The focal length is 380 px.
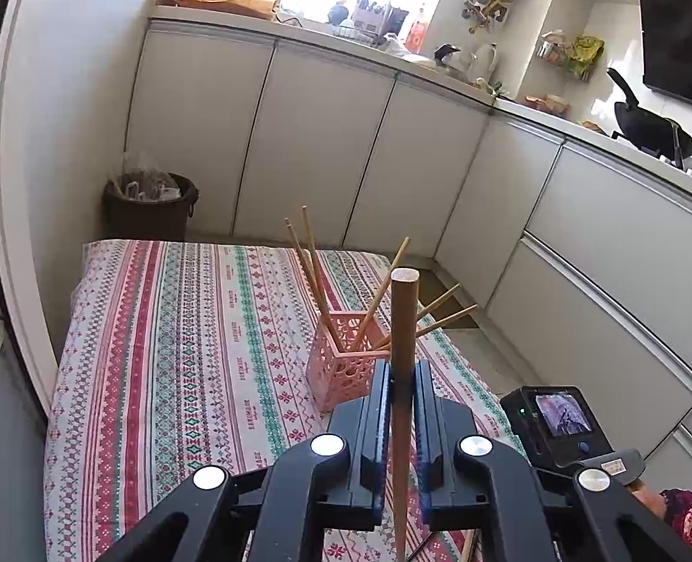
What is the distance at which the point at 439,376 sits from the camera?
54.7 centimetres

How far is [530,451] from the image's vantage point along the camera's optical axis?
0.256 metres

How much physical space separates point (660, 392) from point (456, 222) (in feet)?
3.168

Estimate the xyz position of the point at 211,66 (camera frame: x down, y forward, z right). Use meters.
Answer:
(-0.606, 0.921, -0.411)

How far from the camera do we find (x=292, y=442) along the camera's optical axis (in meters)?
0.391

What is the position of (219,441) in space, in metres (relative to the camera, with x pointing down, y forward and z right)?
(0.168, 0.364, -0.139)

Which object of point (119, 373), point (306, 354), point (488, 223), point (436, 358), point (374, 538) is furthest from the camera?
point (488, 223)

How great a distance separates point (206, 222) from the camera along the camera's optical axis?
46.91 inches

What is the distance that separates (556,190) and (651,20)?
0.879 m

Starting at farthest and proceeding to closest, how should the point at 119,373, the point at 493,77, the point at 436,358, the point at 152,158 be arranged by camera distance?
the point at 493,77, the point at 152,158, the point at 436,358, the point at 119,373

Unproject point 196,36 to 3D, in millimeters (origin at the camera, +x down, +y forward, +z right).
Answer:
(-680, 854, -454)

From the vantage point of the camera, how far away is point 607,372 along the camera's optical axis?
0.773 m

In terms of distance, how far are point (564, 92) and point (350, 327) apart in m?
1.721

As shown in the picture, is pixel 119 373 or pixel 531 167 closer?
pixel 119 373

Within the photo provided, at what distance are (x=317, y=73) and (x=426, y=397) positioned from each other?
1.136 m

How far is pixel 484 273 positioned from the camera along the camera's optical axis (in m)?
1.251

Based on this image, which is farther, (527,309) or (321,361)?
(527,309)

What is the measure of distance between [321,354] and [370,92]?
95.2cm

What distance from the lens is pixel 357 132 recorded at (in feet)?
3.818

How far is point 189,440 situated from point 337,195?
1.037 metres

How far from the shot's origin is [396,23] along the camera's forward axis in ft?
4.687

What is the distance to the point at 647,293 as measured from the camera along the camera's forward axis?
68.3 centimetres

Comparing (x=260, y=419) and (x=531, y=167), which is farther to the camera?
(x=531, y=167)
